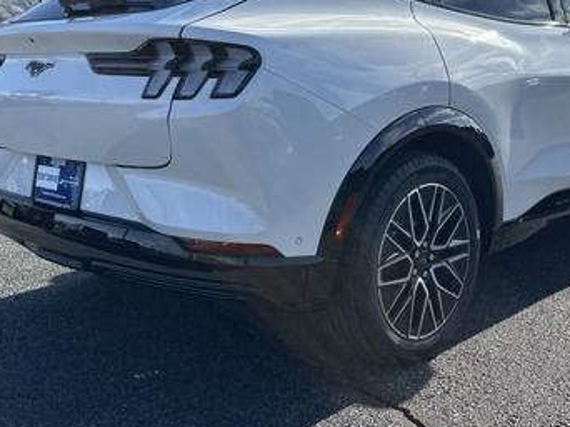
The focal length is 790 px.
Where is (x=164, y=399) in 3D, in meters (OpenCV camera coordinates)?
(-0.46, 0.70, 3.02)

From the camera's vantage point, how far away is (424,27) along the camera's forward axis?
3.13 m

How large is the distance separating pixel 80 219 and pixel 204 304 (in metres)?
1.14

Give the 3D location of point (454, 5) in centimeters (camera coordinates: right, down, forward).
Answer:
(73, -90, 337)

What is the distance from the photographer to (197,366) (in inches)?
130

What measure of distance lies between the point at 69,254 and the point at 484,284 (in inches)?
88.2

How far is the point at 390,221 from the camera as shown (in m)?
2.99

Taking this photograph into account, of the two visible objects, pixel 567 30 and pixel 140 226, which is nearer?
pixel 140 226

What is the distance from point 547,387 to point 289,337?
44.2 inches

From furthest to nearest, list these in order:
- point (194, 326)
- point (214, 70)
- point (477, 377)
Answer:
point (194, 326)
point (477, 377)
point (214, 70)

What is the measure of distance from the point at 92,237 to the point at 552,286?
8.15 feet

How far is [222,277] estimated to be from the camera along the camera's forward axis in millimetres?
2656

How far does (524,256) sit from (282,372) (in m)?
2.11

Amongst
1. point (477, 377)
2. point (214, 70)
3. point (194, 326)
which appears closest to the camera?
point (214, 70)

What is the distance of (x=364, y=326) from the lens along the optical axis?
2.98 metres

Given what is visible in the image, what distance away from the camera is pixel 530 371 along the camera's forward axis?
3.18 metres

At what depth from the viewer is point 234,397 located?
9.90ft

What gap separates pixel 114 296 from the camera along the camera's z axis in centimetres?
415

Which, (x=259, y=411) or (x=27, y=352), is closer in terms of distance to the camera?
(x=259, y=411)

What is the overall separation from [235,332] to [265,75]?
4.75ft

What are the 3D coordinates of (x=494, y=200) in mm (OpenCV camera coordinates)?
(931, -56, 3484)

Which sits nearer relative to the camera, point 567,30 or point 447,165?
point 447,165

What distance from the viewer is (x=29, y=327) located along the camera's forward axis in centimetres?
378
